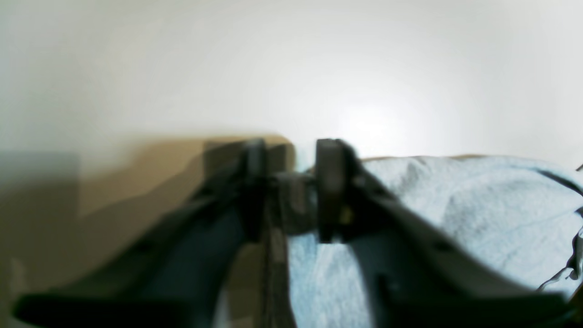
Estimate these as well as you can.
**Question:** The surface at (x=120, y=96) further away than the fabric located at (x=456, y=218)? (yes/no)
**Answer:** no

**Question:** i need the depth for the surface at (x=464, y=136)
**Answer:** 16.9 cm

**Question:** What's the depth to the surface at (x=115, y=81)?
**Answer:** 9.9 cm

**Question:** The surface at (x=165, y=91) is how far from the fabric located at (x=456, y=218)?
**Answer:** 17.1 cm

